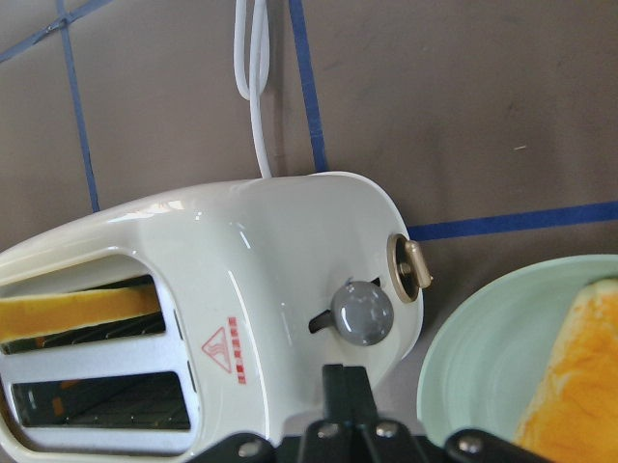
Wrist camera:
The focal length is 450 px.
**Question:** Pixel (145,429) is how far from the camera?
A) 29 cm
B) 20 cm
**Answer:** B

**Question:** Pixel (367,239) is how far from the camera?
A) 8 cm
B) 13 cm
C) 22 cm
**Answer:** C

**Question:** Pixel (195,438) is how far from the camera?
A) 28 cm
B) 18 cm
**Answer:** B

